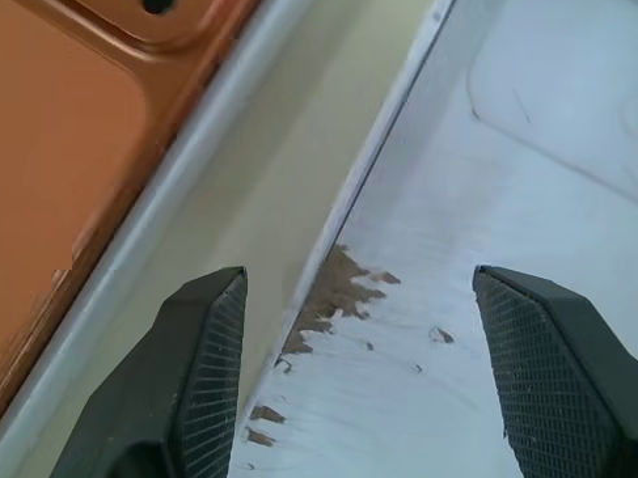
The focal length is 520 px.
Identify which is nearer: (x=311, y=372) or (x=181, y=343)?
(x=181, y=343)

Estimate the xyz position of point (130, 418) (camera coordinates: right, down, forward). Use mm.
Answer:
(-22, 21, 60)

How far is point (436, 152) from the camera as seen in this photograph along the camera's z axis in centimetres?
12.7

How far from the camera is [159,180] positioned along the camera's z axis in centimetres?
10.4

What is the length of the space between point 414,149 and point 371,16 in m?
0.034

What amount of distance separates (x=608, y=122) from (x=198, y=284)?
0.107 metres

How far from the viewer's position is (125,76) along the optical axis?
0.328ft

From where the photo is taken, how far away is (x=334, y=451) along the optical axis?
12.5cm

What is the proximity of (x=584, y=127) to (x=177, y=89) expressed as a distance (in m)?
0.098

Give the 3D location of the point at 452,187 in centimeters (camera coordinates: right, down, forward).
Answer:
(3.3, -1.3, 12.8)

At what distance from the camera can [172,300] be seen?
0.264 feet

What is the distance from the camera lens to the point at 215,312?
0.078 metres

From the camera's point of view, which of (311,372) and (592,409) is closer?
(592,409)

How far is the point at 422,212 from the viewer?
0.128 metres

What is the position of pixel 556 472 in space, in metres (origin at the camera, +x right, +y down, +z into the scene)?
(0.033, 0.032, 0.070)

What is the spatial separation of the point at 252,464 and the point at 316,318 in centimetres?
3.9

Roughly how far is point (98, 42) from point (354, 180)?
0.202 ft

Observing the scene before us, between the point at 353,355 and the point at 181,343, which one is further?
the point at 353,355

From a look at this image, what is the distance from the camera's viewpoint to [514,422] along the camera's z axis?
0.084 meters

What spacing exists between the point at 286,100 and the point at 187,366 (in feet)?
0.256

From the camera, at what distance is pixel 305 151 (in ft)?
0.415
